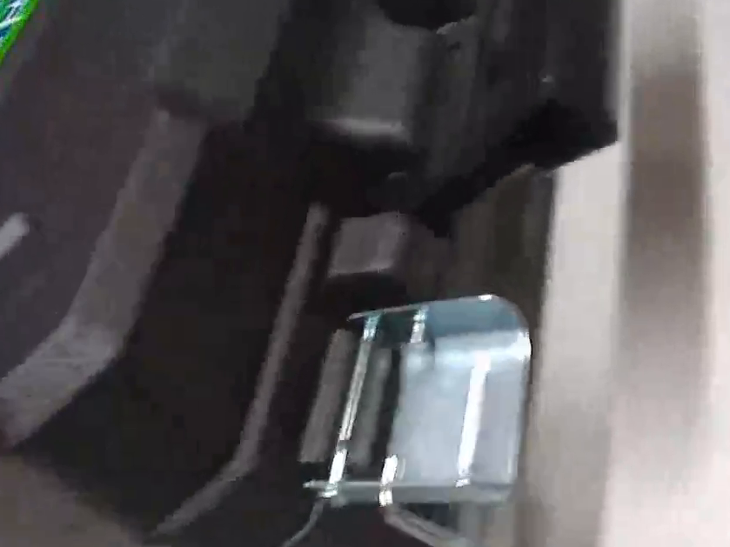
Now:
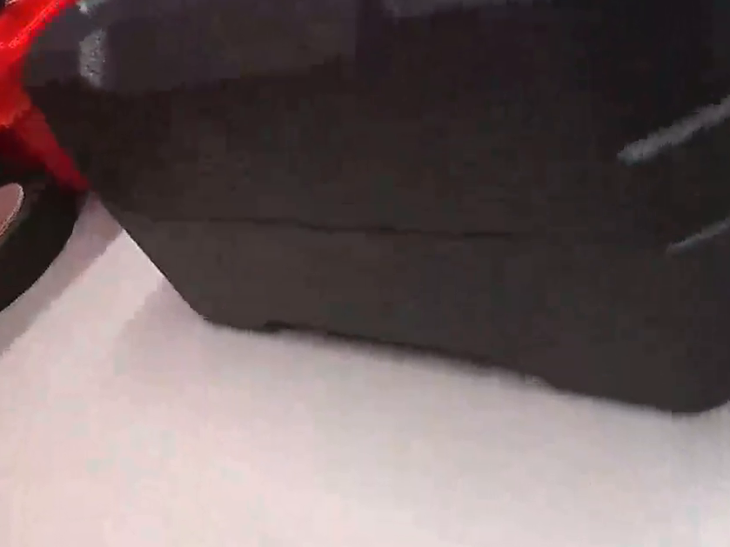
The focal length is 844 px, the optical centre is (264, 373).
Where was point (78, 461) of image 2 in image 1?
out of view
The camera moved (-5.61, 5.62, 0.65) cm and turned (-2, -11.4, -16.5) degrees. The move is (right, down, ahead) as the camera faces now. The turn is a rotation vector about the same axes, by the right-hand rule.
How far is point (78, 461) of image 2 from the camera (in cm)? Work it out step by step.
Match in image 1: out of view, so can't triangulate
Estimated depth ≈ 28.9 cm
